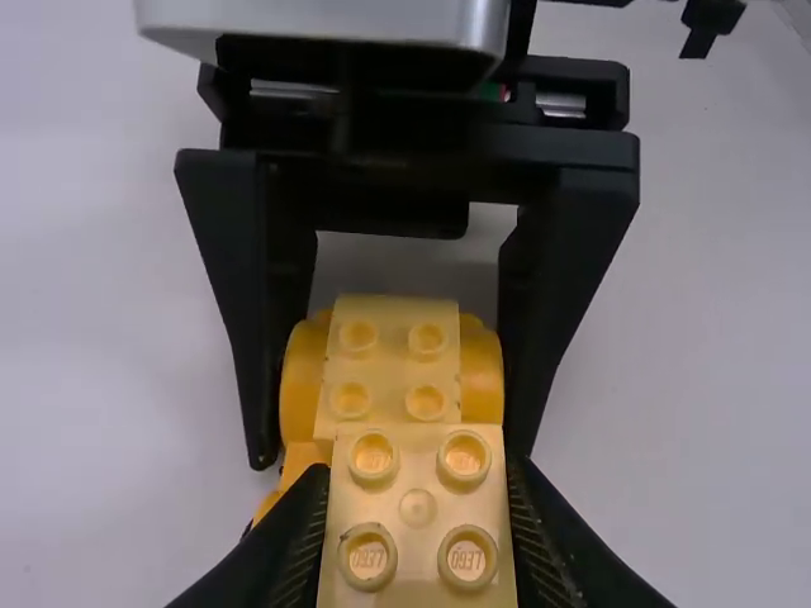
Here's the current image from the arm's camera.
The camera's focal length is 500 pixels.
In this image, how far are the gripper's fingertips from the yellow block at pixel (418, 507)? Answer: 10 millimetres.
